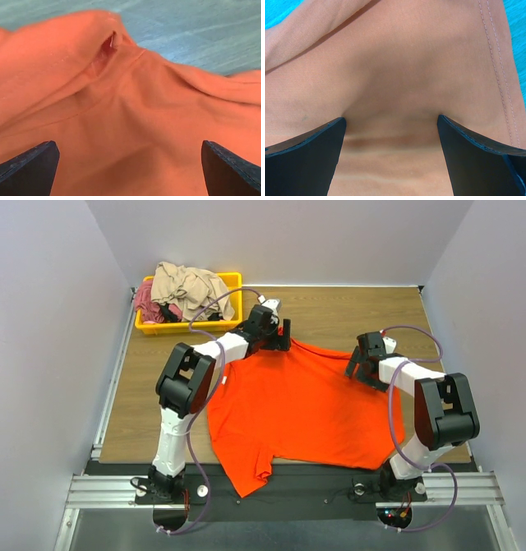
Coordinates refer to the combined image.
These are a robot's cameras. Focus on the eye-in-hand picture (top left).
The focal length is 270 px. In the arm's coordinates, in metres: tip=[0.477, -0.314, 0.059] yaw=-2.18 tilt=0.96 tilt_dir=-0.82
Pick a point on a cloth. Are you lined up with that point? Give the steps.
Cloth: pixel (131, 174)
Spot straight below the gripper: (117, 143)
Offset right in the image ≈ 0.010 m
Offset up in the image ≈ -0.022 m
Image right, in the arm's axes = (cos(yaw), sin(yaw)) = (cos(-2.18), sin(-2.18)) = (-0.572, -0.820)
Image up, in the arm's axes = (-sin(yaw), cos(yaw)) = (0.820, -0.572)
Move = offset right * image right + offset up * image up = 0.010 * (-0.572, -0.820) + (-0.022) * (0.820, -0.572) = (-0.024, 0.004) m
New position = tip + move = (0.477, -0.314) + (-0.024, 0.004) = (0.453, -0.310) m
Length of the move = sqrt((-0.024)^2 + 0.004^2) = 0.024 m
Lined up (within 0.02 m)? 0.024 >= 0.02, so no
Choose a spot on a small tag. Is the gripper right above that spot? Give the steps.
Small tag: pixel (110, 43)
Spot straight below the gripper: (117, 143)
Offset right in the image ≈ -0.006 m
Offset up in the image ≈ 0.065 m
Image right, in the arm's axes = (cos(yaw), sin(yaw)) = (cos(-2.18), sin(-2.18)) = (-0.572, -0.820)
Image up, in the arm's axes = (-sin(yaw), cos(yaw)) = (0.820, -0.572)
Move = offset right * image right + offset up * image up = -0.006 * (-0.572, -0.820) + 0.065 * (0.820, -0.572) = (0.057, -0.032) m
New position = tip + move = (0.477, -0.314) + (0.057, -0.032) = (0.534, -0.346) m
Length of the move = sqrt(0.057^2 + (-0.032)^2) = 0.065 m
Lined up (within 0.02 m)? 0.065 >= 0.02, so no
